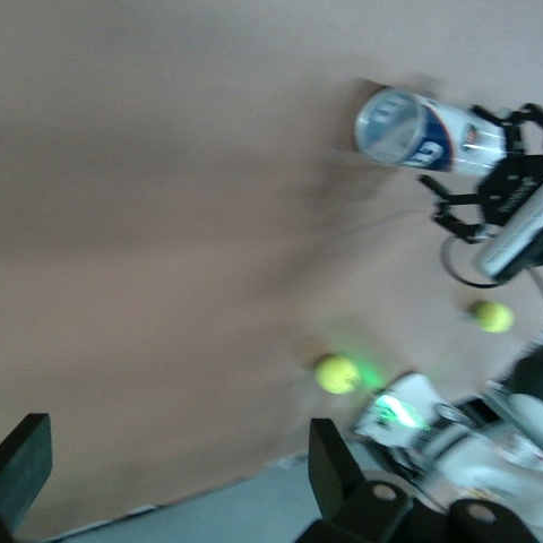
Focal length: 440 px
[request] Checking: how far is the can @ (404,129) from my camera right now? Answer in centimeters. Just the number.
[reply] 43.8
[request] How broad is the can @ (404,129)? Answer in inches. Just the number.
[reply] 2.7
